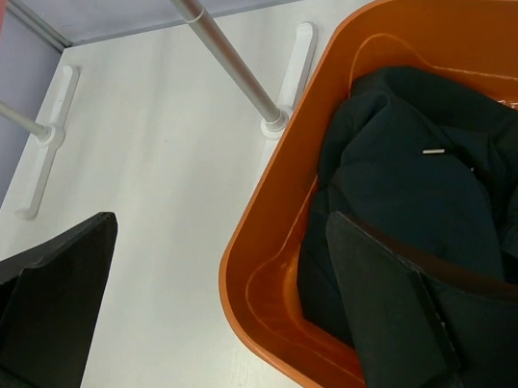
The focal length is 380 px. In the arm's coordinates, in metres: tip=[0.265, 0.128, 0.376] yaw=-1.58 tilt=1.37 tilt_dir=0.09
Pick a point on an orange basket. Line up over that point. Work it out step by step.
Orange basket: at (465, 37)
Where the gripper would land: (359, 313)
Error right in the image ≈ 0.169 m
Error up in the image ≈ 0.251 m
Image right, in the arm's axes = (cos(yaw), sin(yaw)) = (cos(-1.58), sin(-1.58)) = (-0.009, -1.000)
Image up, in the arm's axes = (-sin(yaw), cos(yaw)) = (1.000, -0.009)
Move = error right × image right + error up × image up = 0.169 × (-0.009, -1.000) + 0.251 × (1.000, -0.009) = (0.249, -0.171) m
New position = tip + move = (0.265, 0.128) + (0.249, -0.171) = (0.514, -0.043) m
Distance to move = √(0.249² + (-0.171)²) = 0.302 m
Lined up before the move (within 0.02 m)? 0.302 ≥ 0.02, so no
